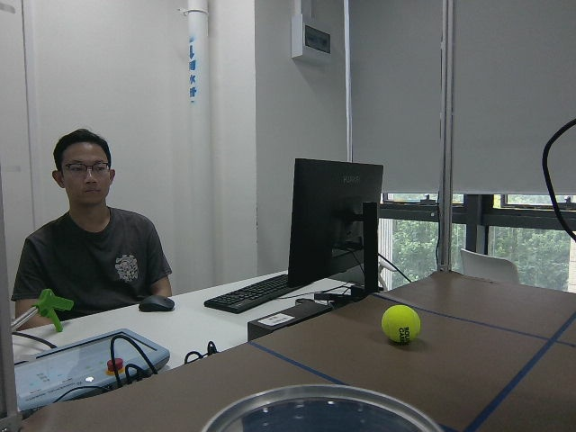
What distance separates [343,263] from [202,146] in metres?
1.590

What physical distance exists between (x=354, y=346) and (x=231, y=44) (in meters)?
2.134

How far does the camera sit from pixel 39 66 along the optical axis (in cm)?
216.4

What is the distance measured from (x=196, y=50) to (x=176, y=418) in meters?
2.318

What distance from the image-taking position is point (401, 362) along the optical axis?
680 millimetres

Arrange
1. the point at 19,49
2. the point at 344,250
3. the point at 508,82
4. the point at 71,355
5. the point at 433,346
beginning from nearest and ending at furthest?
the point at 433,346 → the point at 71,355 → the point at 344,250 → the point at 19,49 → the point at 508,82

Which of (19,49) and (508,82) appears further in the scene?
(508,82)

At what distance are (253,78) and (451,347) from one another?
1.949 metres

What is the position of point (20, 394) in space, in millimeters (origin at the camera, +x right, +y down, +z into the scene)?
(-466, 308, 722)

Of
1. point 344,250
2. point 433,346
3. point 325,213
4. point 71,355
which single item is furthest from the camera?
point 344,250

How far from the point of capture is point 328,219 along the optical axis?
1107 mm

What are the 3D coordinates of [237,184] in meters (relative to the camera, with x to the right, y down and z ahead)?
(-0.301, -0.200, 2.474)

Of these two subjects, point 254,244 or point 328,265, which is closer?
point 328,265

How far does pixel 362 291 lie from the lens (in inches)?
51.94

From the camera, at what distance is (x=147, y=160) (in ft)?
8.519

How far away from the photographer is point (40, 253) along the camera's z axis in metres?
1.376

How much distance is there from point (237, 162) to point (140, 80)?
784 mm

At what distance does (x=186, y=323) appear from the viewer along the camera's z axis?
1.150 m

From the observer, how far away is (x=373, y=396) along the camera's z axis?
1.771 feet

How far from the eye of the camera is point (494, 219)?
2.559 meters

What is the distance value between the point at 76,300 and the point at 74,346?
1.757 feet

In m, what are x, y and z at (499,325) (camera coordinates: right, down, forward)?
(0.427, 0.218, 0.844)

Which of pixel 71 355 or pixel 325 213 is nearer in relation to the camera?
pixel 71 355
